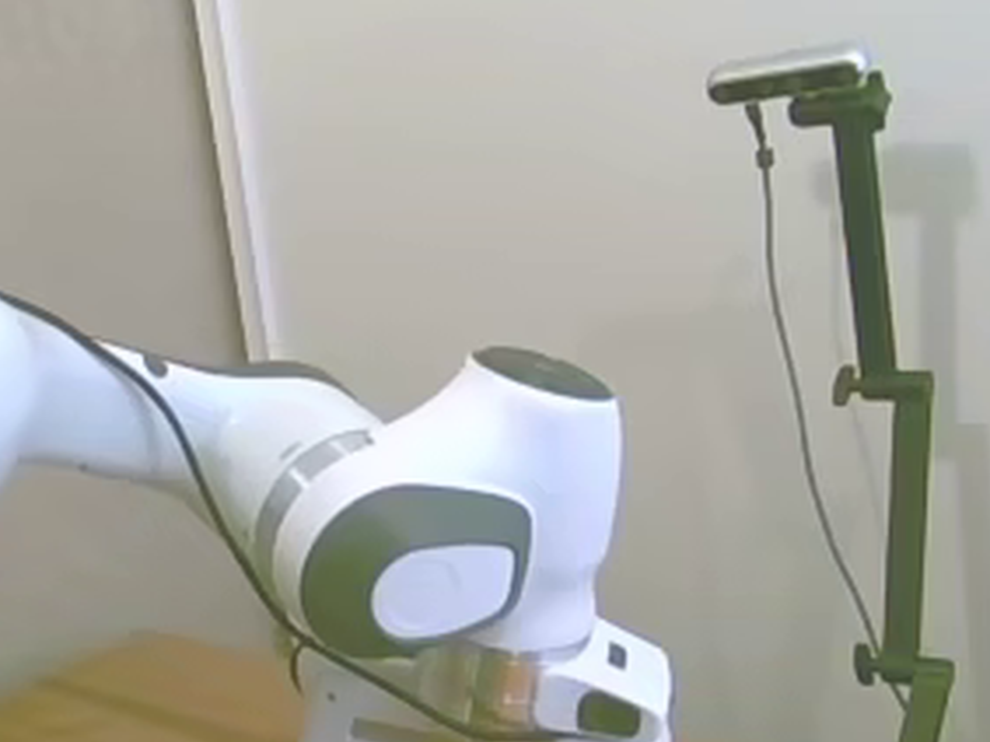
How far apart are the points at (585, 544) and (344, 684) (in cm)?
15.4
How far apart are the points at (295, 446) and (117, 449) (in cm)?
8.3
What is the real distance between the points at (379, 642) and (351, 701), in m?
0.128
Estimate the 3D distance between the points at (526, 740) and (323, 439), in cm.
19.1
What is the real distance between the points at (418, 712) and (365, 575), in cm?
15.4
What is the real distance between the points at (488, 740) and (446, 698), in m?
0.032
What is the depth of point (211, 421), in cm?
66.5
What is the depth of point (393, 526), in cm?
58.2
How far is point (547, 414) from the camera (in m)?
0.615
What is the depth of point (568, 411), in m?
0.618
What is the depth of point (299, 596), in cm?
59.8
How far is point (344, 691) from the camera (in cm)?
71.8
